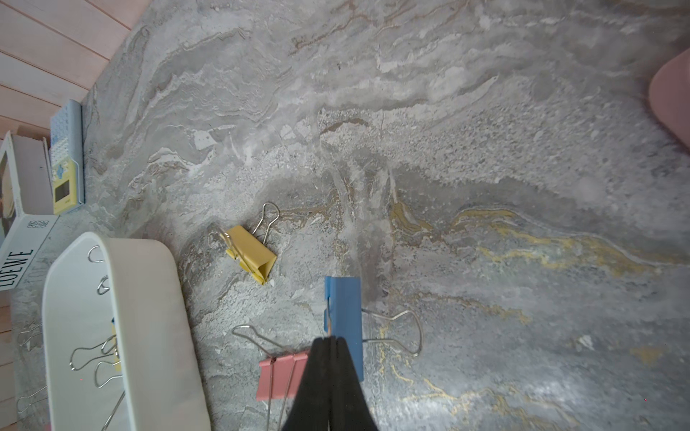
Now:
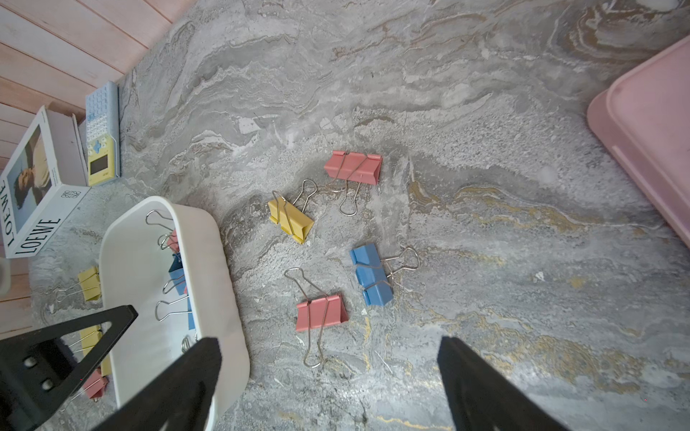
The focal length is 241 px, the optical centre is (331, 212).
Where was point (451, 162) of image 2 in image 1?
[445, 175]
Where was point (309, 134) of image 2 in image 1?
[268, 146]
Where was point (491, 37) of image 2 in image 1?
[491, 0]
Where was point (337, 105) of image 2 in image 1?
[299, 108]
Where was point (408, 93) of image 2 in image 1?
[384, 86]
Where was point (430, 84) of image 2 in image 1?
[412, 71]
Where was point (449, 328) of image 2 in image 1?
[453, 409]
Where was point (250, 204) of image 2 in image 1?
[208, 234]
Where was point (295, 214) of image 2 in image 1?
[252, 248]
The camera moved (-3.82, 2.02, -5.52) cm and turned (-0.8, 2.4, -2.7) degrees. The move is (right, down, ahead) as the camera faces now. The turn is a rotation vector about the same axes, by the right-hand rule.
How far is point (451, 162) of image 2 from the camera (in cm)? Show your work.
Match in image 1: (445, 175)
Lens distortion: small
With the camera's turn undone = (445, 175) rotated by (0.8, -2.4, 2.7) degrees = (435, 177)
Disparity in x = 435 - 451 = -16 px
Pixels from centre = 435 - 331 = 104 px
Depth = (focal length · move right - pixels from centre · move ahead) / disparity = (241 · (-3.82) - 104 · (-5.52)) / (-16) = (-920.62 - (-574.08)) / (-16) = -346.54 / (-16) = 21.7 cm
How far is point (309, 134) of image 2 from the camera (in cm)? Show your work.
Match in image 1: (268, 146)
Lens distortion: small
With the camera's turn undone = (268, 146) rotated by (0.8, -2.4, 2.7) degrees = (260, 138)
Disparity in x = 260 - 309 = -49 px
Pixels from centre = 260 - 331 = -71 px
Depth = (focal length · move right - pixels from centre · move ahead) / disparity = (241 · (-3.82) - (-71) · (-5.52)) / (-49) = (-920.62 - 391.92) / (-49) = -1312.54 / (-49) = 26.8 cm
